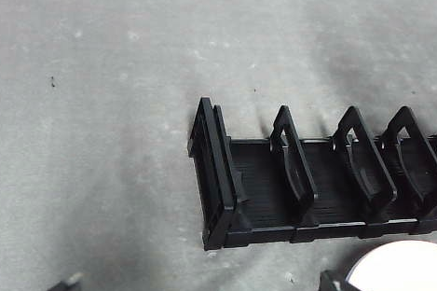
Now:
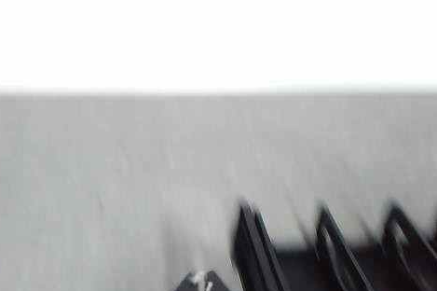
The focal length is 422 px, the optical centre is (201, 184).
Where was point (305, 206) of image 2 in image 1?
[266, 95]
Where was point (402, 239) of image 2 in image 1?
[353, 136]
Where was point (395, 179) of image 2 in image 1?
[359, 73]
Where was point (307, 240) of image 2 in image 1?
[264, 129]
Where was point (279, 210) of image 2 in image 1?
[239, 98]
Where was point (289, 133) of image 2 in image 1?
[260, 12]
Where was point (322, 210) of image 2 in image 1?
[281, 104]
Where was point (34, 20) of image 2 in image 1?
out of view
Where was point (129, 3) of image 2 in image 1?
out of view
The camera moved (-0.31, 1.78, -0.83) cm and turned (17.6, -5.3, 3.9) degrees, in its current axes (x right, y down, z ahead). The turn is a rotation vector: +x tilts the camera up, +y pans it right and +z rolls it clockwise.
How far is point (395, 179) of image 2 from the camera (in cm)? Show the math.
Match in image 1: (359, 73)
Lens distortion: small
Without the rotation = (359, 73) rotated by (-17.6, 5.3, -3.9) degrees = (395, 192)
Disparity in y = 192 − 179 = 13 px
Pixels from centre = 192 − 184 = 8 px
Depth = (focal length × move down − pixels from centre × move ahead) / disparity = (422 × 1.78 − 8 × (-0.83)) / 13 = (751.16 − (-6.64)) / 13 = 757.8 / 13 = 58.3 cm
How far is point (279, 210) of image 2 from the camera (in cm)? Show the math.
Match in image 1: (239, 98)
Lens distortion: small
Without the rotation = (239, 98) rotated by (-17.6, 5.3, -3.9) degrees = (277, 225)
Disparity in y = 225 − 210 = 15 px
Pixels from centre = 225 − 184 = 41 px
Depth = (focal length × move down − pixels from centre × move ahead) / disparity = (422 × 1.78 − 41 × (-0.83)) / 15 = (751.16 − (-34.03)) / 15 = 785.19 / 15 = 52.3 cm
